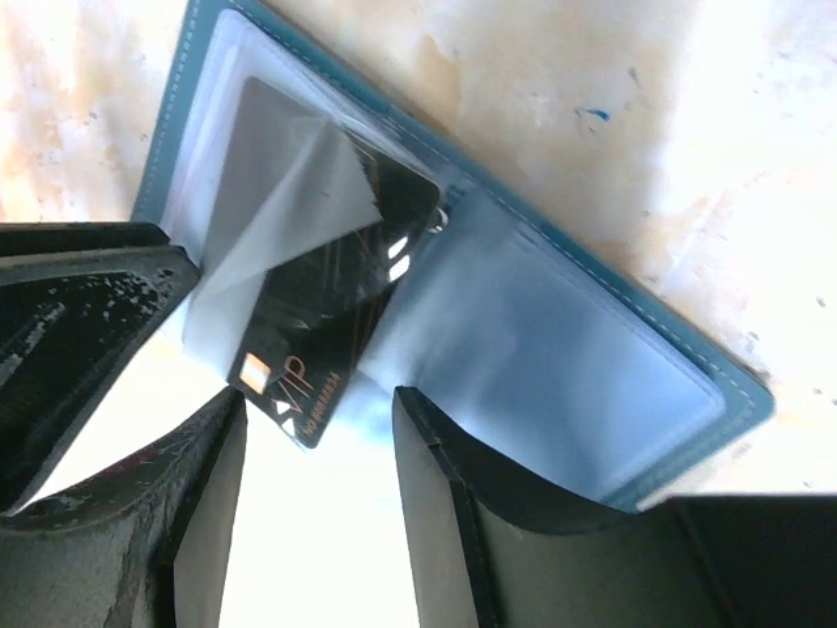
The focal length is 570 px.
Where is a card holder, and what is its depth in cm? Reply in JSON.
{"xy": [563, 365], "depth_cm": 13.2}
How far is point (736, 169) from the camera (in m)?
0.10
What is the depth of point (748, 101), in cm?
9.9
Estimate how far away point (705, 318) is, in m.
0.12
